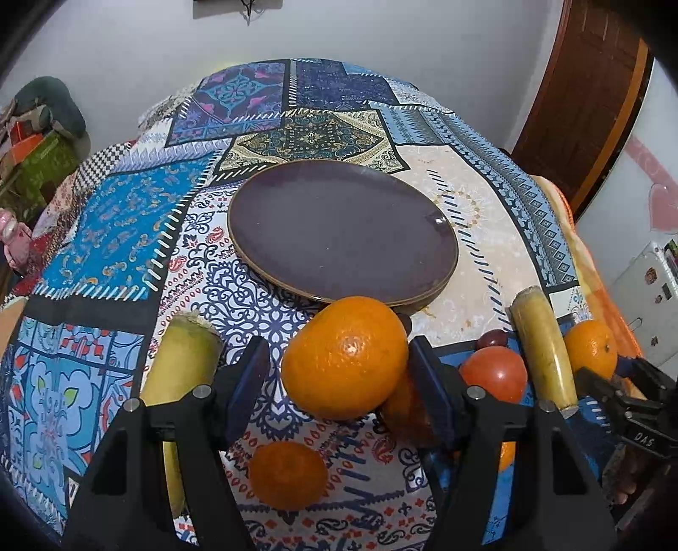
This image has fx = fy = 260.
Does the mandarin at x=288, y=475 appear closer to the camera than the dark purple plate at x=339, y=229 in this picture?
yes
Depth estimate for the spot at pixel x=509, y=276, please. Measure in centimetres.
20.9 cm
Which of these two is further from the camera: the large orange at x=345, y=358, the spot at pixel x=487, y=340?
the spot at pixel x=487, y=340
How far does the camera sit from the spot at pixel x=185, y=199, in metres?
0.221 m
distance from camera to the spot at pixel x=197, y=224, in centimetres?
19.9 cm
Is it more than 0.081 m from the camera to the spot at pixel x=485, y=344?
yes
